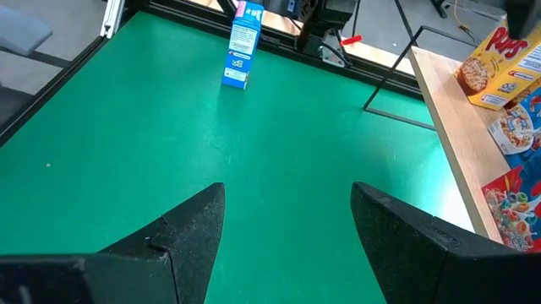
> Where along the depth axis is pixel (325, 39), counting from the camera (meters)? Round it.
about 0.58 meters
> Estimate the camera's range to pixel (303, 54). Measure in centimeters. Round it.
about 59 centimeters
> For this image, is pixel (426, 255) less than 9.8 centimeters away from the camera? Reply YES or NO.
YES
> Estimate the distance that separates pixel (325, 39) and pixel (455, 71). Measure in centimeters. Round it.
about 26 centimeters
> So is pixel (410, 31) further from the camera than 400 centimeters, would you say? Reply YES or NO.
NO
